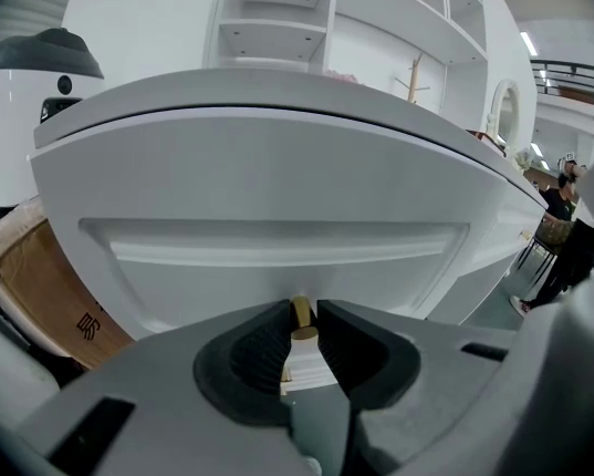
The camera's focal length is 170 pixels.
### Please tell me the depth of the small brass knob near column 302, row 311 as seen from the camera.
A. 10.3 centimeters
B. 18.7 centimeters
A. 10.3 centimeters

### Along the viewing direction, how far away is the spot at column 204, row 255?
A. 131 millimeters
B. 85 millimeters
B. 85 millimeters

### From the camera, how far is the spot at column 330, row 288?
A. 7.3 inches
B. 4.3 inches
B. 4.3 inches

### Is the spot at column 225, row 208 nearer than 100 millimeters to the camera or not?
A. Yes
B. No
A. Yes

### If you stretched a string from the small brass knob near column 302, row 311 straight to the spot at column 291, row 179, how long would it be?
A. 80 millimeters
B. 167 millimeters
A. 80 millimeters

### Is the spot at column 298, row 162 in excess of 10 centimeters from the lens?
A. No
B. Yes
A. No

